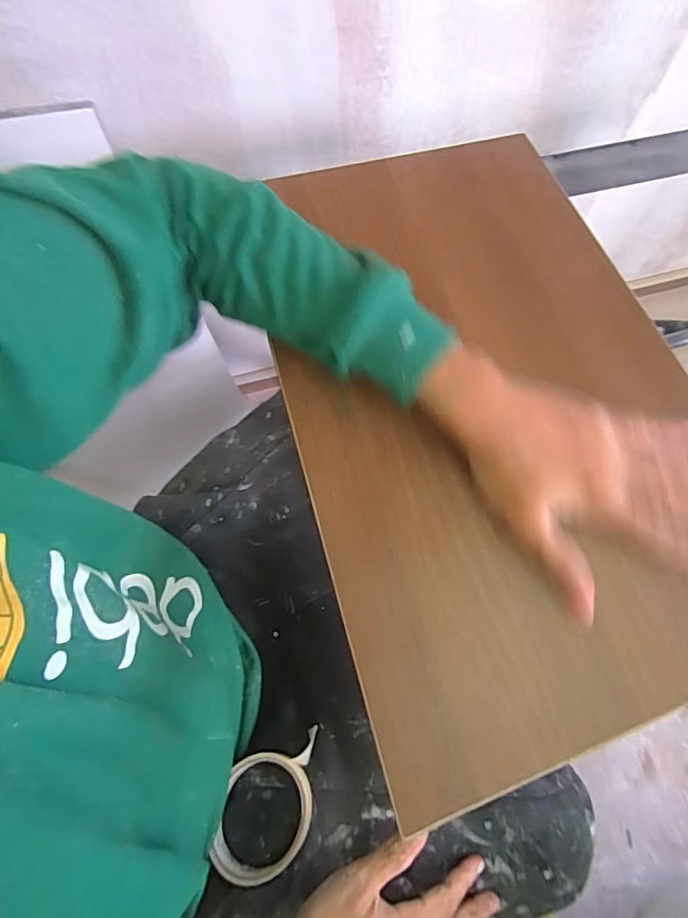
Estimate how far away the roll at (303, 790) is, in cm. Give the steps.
Endpoints: (310, 728), (268, 883)
Actual size: about 14.4 cm
Size in pixels = sqrt((310 - 268)^2 + (883 - 728)^2) = 161 px
Focal length: about 470 px
Depth = focal length * actual size / size in pixels = 470 * 14.4 / 161 = 42.0 cm
